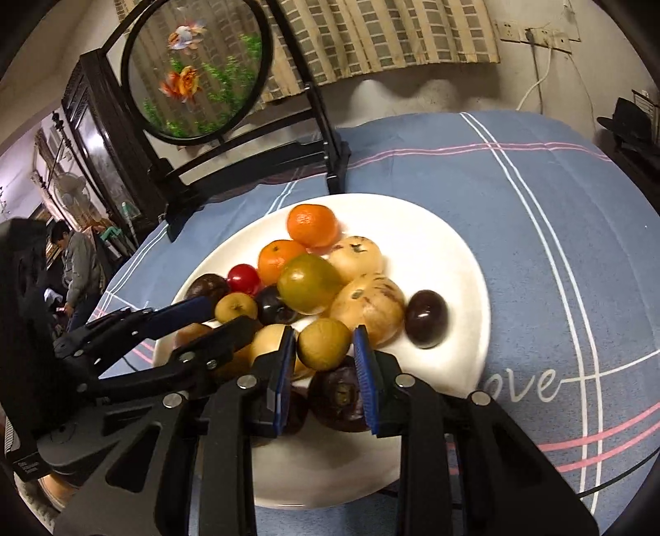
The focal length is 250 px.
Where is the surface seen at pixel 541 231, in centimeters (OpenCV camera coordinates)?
(17.7, -3.1, 15.1)

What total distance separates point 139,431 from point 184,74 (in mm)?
451

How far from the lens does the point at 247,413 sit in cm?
6.6

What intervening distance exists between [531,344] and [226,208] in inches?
17.83

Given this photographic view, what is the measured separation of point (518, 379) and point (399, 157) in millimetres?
299

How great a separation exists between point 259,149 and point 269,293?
109.8cm

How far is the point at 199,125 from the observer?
0.335 meters

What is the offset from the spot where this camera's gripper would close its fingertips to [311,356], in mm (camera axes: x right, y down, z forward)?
(-9, 4, -17)

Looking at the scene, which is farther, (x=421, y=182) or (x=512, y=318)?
(x=421, y=182)

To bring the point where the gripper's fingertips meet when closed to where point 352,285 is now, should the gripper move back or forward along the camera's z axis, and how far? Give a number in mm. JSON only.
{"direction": "forward", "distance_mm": 27}

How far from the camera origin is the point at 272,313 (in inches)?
6.89

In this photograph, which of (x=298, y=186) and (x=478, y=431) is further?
(x=298, y=186)

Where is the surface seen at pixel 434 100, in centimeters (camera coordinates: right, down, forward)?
(39.9, -62.4, 72.2)

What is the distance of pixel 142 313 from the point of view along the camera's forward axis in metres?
0.135

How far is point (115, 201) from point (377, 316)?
195.4cm

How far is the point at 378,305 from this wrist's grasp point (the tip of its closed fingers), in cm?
3.2

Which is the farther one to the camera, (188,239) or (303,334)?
(188,239)

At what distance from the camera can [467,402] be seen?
6.5cm

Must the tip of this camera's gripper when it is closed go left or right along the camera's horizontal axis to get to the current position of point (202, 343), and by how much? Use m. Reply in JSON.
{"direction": "left", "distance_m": 0.065}

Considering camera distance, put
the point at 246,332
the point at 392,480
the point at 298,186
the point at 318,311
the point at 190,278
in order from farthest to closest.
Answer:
the point at 298,186 > the point at 190,278 > the point at 318,311 > the point at 246,332 > the point at 392,480

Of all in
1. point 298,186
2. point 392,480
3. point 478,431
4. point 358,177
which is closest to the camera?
point 478,431

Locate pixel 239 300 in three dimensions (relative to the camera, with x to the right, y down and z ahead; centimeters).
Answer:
(-5.9, 2.1, 16.1)

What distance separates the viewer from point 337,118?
0.900m

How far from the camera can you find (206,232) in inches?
14.60

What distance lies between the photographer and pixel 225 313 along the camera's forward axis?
0.509 ft

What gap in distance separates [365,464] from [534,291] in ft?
0.492

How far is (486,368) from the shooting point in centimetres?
11.7
